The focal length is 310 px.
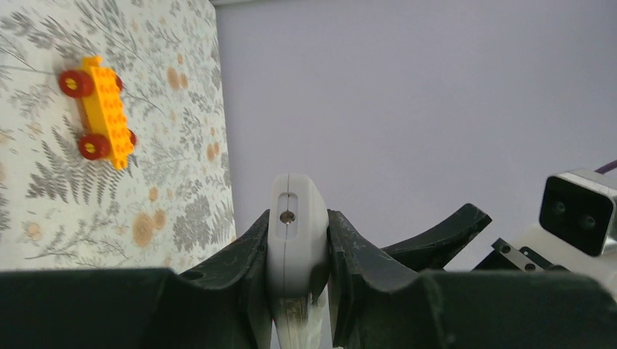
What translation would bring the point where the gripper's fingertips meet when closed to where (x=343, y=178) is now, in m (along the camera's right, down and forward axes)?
(0.086, -0.017, 0.642)

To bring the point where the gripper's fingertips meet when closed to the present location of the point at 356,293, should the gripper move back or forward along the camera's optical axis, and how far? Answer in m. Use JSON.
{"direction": "back", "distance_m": 0.086}

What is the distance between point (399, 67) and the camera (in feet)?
2.496

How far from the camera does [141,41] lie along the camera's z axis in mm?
446

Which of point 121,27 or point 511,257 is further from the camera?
point 121,27

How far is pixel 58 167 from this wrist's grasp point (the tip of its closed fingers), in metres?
0.282

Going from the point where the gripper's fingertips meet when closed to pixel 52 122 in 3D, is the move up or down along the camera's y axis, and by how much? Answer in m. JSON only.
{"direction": "up", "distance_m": 0.071}

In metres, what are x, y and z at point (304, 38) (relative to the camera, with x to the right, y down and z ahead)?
(-0.014, -0.349, 0.778)

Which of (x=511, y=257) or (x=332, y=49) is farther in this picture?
(x=332, y=49)

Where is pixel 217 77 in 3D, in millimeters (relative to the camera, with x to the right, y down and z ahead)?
(-221, -242, 750)

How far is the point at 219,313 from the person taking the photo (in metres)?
0.051

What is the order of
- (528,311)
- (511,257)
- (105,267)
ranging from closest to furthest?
(528,311) < (511,257) < (105,267)

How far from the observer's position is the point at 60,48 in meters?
0.308

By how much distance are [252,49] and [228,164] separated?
0.977 ft

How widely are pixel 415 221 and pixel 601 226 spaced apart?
0.612 meters

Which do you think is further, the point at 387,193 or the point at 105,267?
the point at 387,193

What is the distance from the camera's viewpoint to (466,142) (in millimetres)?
752

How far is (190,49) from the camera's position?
60.9 centimetres

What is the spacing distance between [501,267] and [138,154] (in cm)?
43.0

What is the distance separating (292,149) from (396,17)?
0.410m

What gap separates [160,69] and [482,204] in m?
0.749

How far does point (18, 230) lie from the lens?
255mm

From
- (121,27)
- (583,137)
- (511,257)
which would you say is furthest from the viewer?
(583,137)

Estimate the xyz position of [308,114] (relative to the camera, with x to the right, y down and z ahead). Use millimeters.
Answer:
(-3, -160, 790)

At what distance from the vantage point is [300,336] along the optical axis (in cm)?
11.7

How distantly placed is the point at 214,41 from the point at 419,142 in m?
0.550

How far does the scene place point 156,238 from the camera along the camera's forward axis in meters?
0.450
